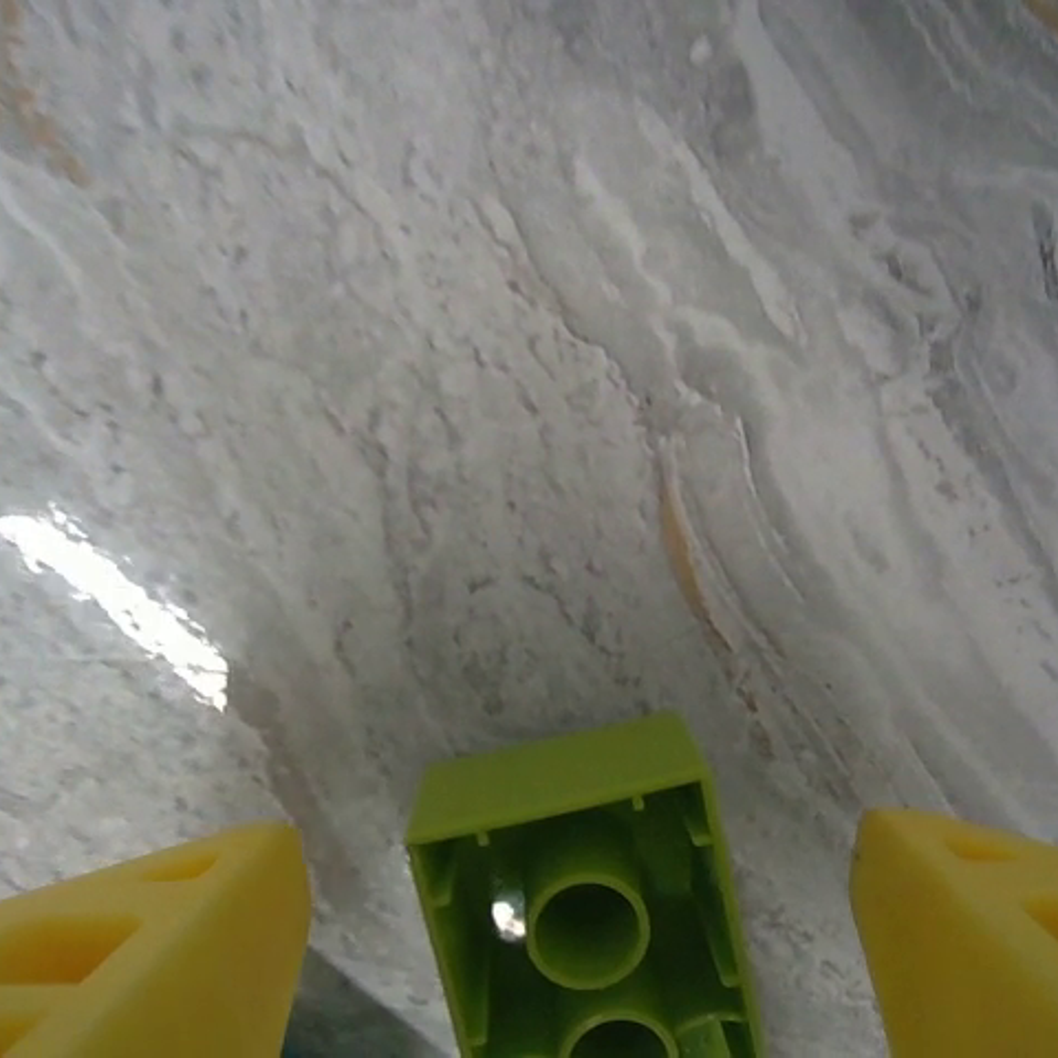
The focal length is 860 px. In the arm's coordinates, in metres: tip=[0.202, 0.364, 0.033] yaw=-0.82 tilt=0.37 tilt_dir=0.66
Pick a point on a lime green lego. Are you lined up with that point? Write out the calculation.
Lime green lego: at (569, 858)
Where the gripper would land: (579, 855)
Error right in the picture: about -0.001 m
Error up in the picture: about 0.001 m
Picture right, in the arm's axes = (cos(yaw), sin(yaw)) = (cos(-0.82), sin(-0.82)) = (0.682, -0.731)
Picture up, in the arm's axes = (-sin(yaw), cos(yaw)) = (0.731, 0.682)
Move = error right * picture right + error up * picture up = -0.001 * (0.682, -0.731) + 0.001 * (0.731, 0.682) = (0.000, 0.001) m
New position = tip + move = (0.202, 0.364) + (0.000, 0.001) = (0.202, 0.365) m
Length of the move = sqrt(0.000^2 + 0.001^2) = 0.001 m
Lined up (within 0.02 m)? 0.001 < 0.02, so yes
